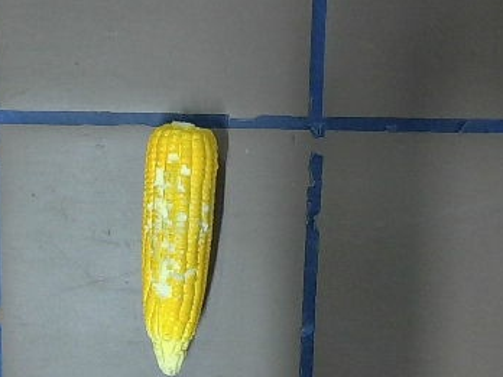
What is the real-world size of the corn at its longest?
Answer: The span of the corn along its longest direction is 18.6 centimetres.
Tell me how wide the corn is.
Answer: Side to side, the width of the corn is about 4.6 centimetres.
